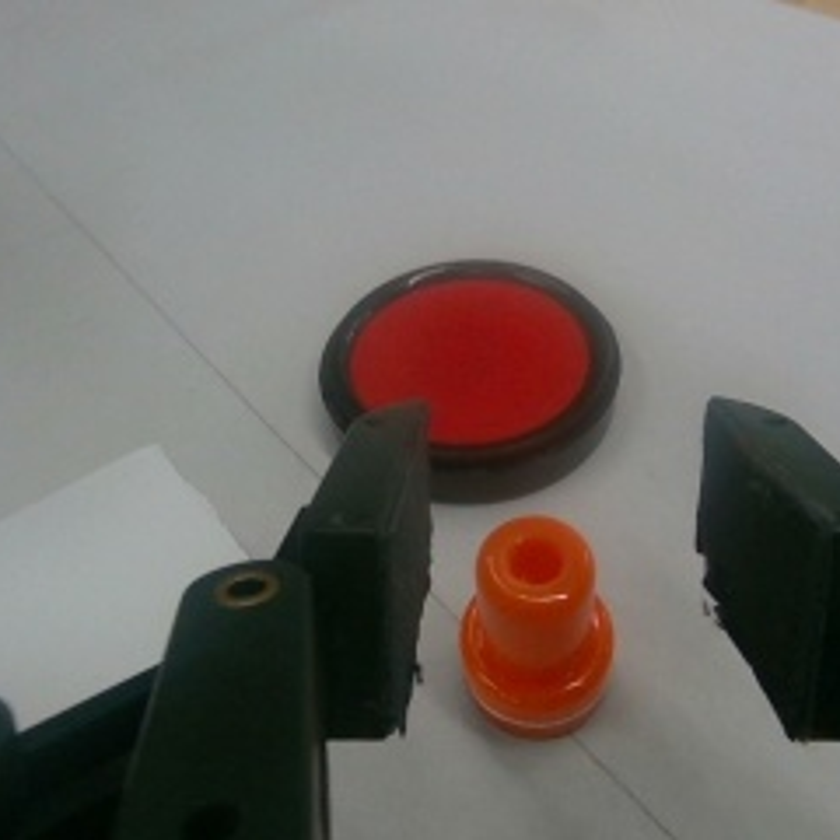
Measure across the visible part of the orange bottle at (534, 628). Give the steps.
True span ≈ 2.5 cm
Edge pixels: (463, 628), (610, 628)
Apparent span = 610 − 463 = 147 px
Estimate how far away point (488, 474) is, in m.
0.152
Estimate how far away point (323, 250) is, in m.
0.226
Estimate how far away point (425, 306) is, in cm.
18.8
